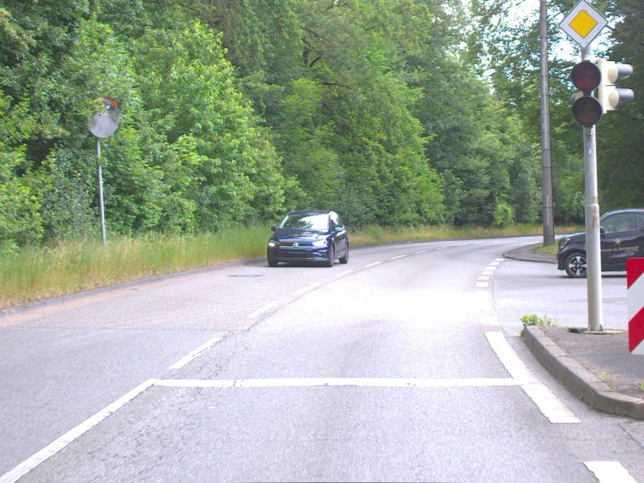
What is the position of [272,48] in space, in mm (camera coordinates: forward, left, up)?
(48256, 1745, 6695)

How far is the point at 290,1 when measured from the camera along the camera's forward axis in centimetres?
4915

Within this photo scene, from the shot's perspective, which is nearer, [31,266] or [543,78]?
[31,266]

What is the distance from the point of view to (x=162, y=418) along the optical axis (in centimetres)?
1070

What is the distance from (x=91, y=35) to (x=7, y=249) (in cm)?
679

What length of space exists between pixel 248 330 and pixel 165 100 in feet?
65.7

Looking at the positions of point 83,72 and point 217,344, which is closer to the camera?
point 217,344

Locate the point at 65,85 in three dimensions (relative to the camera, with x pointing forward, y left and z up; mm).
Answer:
(27592, 5130, 3093)

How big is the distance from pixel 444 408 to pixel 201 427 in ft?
6.94

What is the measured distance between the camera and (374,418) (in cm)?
1060

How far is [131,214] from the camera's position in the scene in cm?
3075

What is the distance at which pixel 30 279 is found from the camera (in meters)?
20.6

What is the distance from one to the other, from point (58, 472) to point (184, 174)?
85.1ft

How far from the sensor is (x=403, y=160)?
232ft

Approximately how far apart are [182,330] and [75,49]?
37.0 feet

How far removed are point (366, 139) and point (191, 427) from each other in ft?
192

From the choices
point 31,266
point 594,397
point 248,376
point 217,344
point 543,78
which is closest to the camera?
point 594,397

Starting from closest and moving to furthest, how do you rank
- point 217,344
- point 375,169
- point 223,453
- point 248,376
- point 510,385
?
point 223,453 → point 510,385 → point 248,376 → point 217,344 → point 375,169

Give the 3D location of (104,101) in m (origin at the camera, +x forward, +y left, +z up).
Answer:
(29.52, 4.66, 2.98)

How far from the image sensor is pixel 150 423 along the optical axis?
10.4 metres

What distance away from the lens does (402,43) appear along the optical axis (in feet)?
220

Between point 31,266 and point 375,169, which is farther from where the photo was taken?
point 375,169

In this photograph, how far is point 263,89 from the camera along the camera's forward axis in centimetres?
4772
